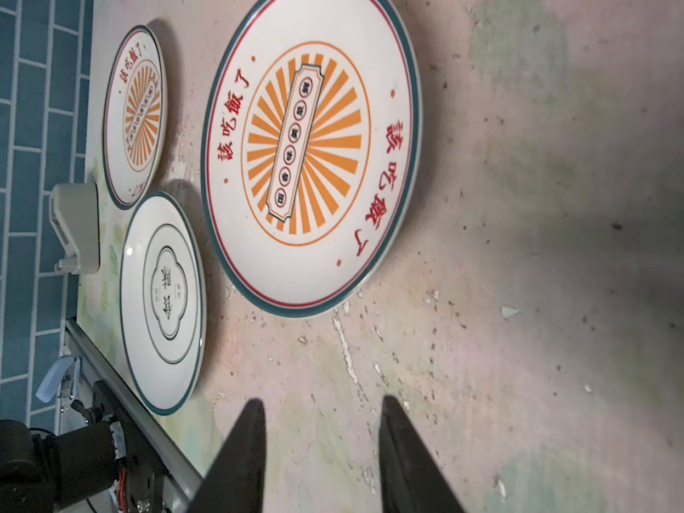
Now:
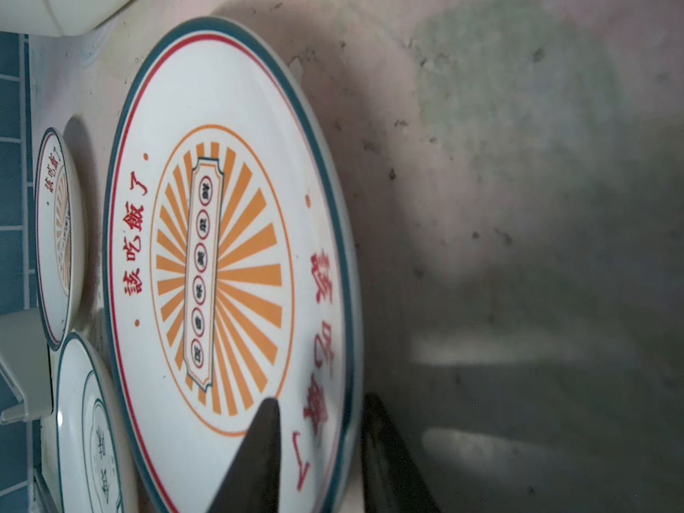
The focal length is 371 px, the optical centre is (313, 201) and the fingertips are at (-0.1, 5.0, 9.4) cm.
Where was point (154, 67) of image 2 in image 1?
out of view
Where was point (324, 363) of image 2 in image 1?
[387, 184]
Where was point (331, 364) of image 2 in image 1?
[393, 183]
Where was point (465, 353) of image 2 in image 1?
[467, 180]
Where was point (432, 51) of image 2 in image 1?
[482, 17]
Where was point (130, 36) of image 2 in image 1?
out of view
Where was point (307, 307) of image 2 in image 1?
[379, 158]
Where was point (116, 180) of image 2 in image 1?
[224, 73]
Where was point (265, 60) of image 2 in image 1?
[382, 3]
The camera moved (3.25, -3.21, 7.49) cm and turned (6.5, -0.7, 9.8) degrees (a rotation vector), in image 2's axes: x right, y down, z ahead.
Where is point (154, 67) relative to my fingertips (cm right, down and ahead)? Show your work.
In image 1: out of view, so can't triangulate
Depth by eye ≈ 15.7 cm
Right of the camera ≈ -6.8 cm
Down from the camera ≈ -5.4 cm
Offset = (right, down, depth) - fingertips = (-6.8, -5.4, 15.7) - (-0.1, 5.0, 9.4) = (-6.7, -10.4, 6.3) cm
Between the fingers? no
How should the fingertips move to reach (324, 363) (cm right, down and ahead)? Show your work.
In image 1: (387, 184)
Lens distortion: small, but non-square pixels can throw off triangulation
Depth by eye ≈ 9.3 cm
Right of the camera ≈ 0.3 cm
Down from the camera ≈ 3.8 cm
Offset = (right, down, depth) - fingertips = (0.3, 3.8, 9.3) - (-0.1, 5.0, 9.4) = (0.4, -1.2, -0.1) cm
Between the fingers? maybe
